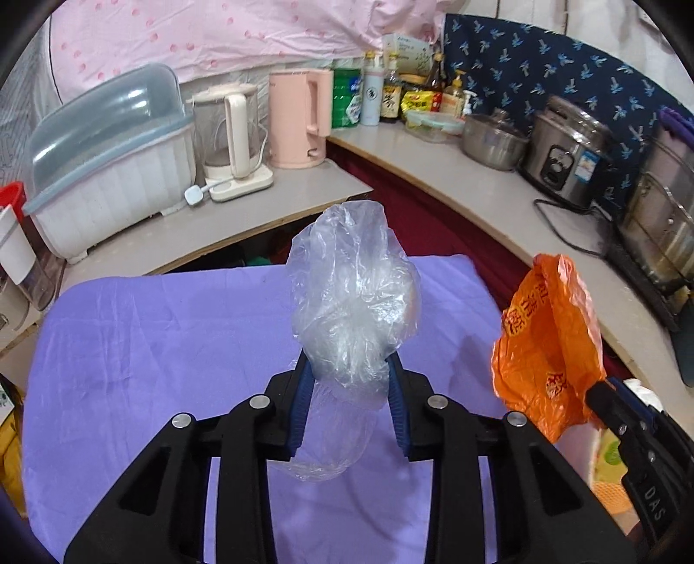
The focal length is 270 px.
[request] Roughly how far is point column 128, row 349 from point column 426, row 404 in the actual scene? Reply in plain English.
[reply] I'd say 12.0 inches.
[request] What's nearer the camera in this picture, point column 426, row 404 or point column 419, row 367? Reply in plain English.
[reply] Point column 426, row 404 is in front.
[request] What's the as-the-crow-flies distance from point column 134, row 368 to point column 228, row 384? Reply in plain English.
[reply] 4.5 inches
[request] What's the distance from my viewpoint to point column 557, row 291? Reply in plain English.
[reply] Its depth is about 4.3 inches.
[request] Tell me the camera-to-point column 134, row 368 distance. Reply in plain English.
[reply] Somewhere near 7.9 inches.
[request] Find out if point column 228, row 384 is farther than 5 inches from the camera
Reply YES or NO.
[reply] YES
